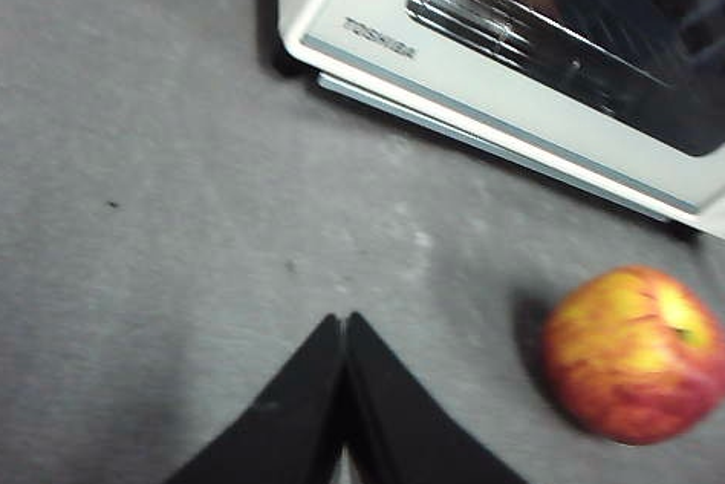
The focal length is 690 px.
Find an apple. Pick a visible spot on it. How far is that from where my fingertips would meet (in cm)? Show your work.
Where the fingertips would meet: at (350, 331), depth ≈ 12.3 cm
Apple: at (638, 356), depth ≈ 28.3 cm
Ahead = object depth - fingertip depth = 28.3 - 12.3 = 16.0 cm
Right of the fingertips ≈ 11.8 cm
Down from the fingertips ≈ 4.8 cm
Total distance = √(ahead² + right² + down²) = √(16.0² + 11.8² + 4.8²) = 20.5 cm
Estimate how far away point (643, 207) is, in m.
0.456
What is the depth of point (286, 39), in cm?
34.5
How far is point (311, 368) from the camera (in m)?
0.108
